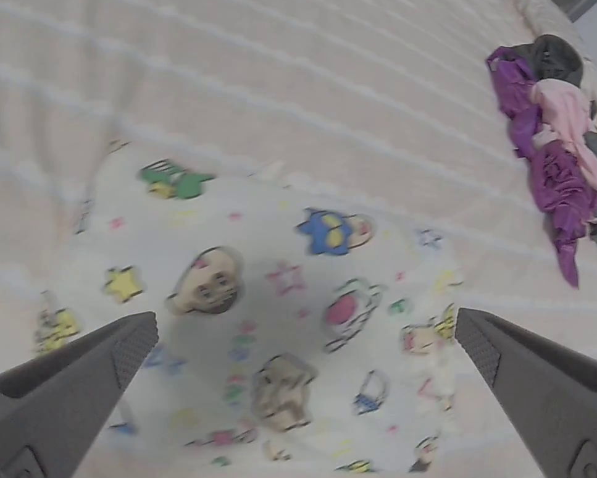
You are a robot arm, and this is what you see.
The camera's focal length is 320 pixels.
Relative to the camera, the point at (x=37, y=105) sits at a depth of 8.3in.
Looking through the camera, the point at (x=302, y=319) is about 8.7in away.
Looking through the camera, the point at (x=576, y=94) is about 19.1in away.
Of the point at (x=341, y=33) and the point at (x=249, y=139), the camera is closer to the point at (x=249, y=139).
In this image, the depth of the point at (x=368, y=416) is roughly 8.7in.
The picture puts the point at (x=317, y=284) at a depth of 9.0in.
